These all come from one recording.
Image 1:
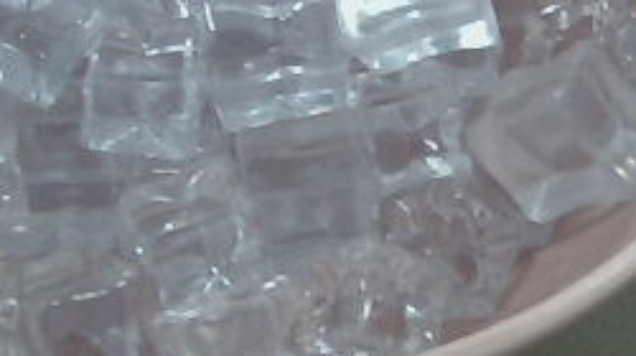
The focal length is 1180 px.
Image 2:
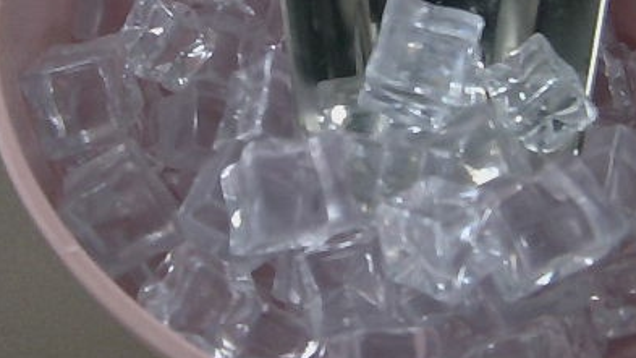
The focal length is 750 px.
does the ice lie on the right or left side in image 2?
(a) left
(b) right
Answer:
a
